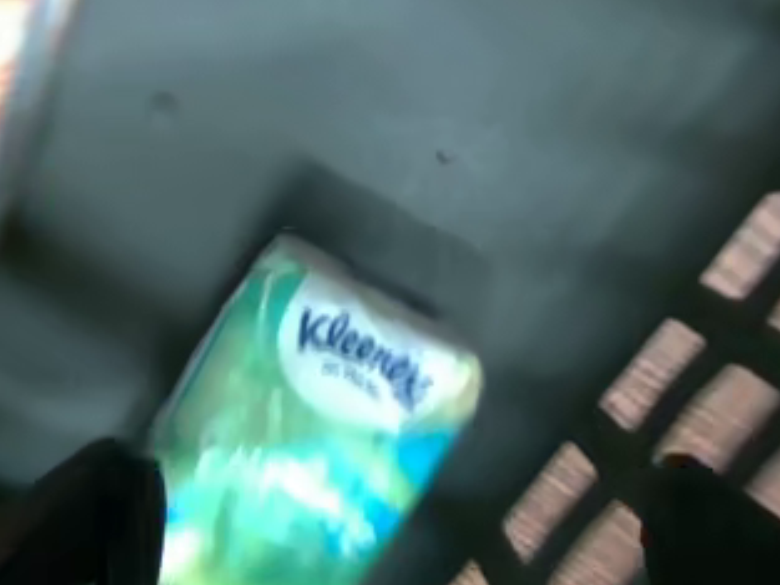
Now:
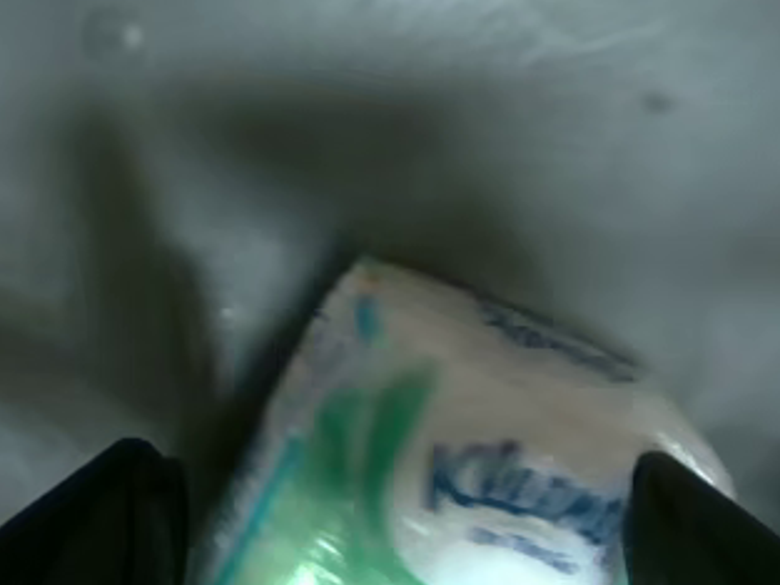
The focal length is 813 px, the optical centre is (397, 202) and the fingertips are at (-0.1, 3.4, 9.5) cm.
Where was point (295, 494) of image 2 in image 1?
[230, 334]
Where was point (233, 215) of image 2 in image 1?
[213, 209]
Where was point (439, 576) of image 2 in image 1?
[303, 385]
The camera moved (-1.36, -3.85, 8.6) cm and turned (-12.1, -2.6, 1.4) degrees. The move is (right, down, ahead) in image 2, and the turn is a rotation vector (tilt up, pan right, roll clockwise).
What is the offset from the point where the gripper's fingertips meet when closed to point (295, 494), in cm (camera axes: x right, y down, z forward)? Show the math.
Match in image 1: (230, 334)
Lens distortion: small
Without the rotation = (230, 334) rotated by (12.1, 2.6, -1.4) degrees = (271, 164)
Parallax in y = 164 - 494 = -330 px
Pixels from centre = 164 - 202 = -38 px
Depth = (focal length * move down - pixels from centre * move ahead) / parallax = (813 * (-3.85) - (-38) * 8.6) / (-330) = (-3130.05 - (-326.8)) / (-330) = -2803.25 / (-330) = 8.5 cm
Right of the camera = (x - centre x) * depth / focal length = (295 - 397) * 8.5 / 813 = -1.1 cm
Down from the camera = (y - centre y) * depth / focal length = (494 - 202) * 8.5 / 813 = 3.1 cm
From the fingertips = (right, down, depth) - fingertips = (-1.1, 3.1, 8.5) - (-0.1, 3.4, 9.5) = (-1.0, -0.3, -1.0) cm
Would the fingertips close on that exact spot? yes
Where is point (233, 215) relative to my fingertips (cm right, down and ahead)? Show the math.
Match in image 1: (213, 209)
Lens distortion: small
Without the rotation = (213, 209) rotated by (12.1, 2.6, -1.4) degrees = (246, 40)
Parallax in y = 40 - 215 = -175 px
Pixels from centre = 40 - 202 = -162 px
Depth = (focal length * move down - pixels from centre * move ahead) / parallax = (813 * (-3.85) - (-162) * 8.6) / (-175) = (-3130.05 - (-1393.2)) / (-175) = -1736.85 / (-175) = 9.9 cm
Right of the camera = (x - centre x) * depth / focal length = (233 - 397) * 9.9 / 813 = -2.0 cm
Down from the camera = (y - centre y) * depth / focal length = (215 - 202) * 9.9 / 813 = 0.2 cm
From the fingertips = (right, down, depth) - fingertips = (-2.0, 0.2, 9.9) - (-0.1, 3.4, 9.5) = (-1.9, -3.2, 0.4) cm
Would the fingertips close on that exact spot? no
